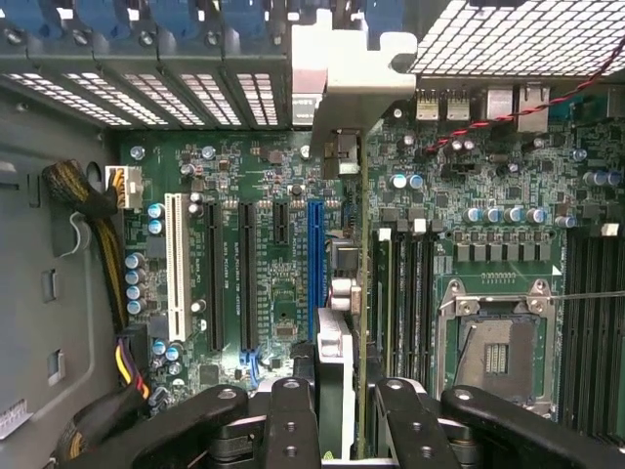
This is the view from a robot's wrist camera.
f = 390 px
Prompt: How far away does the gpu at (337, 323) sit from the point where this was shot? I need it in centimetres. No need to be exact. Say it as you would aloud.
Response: Fourteen centimetres

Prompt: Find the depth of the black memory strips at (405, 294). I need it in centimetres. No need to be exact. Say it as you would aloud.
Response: Twenty-four centimetres

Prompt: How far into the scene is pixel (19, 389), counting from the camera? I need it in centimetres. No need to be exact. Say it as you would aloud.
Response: Fifteen centimetres

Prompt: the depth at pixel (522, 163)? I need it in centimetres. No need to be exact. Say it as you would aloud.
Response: Twenty-four centimetres

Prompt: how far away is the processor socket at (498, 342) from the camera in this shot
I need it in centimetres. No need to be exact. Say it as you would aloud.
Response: Twenty-four centimetres

